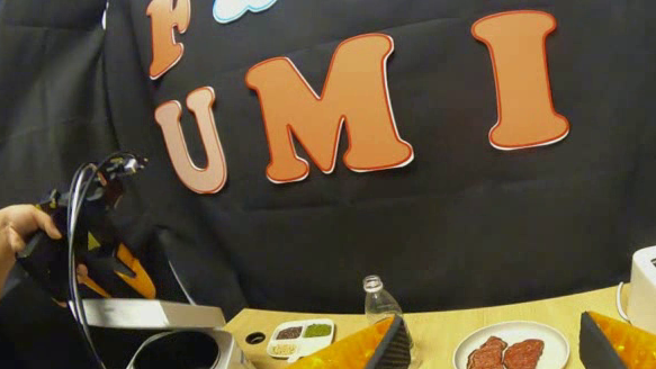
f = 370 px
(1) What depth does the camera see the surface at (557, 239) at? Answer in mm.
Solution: approx. 634 mm
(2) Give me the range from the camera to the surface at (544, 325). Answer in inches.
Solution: approx. 20.4 in
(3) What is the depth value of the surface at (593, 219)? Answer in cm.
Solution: approx. 58.9 cm
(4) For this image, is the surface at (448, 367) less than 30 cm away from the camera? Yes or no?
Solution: no
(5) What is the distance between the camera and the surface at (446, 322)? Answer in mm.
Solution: approx. 706 mm
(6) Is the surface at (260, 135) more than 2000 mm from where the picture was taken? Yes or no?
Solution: no
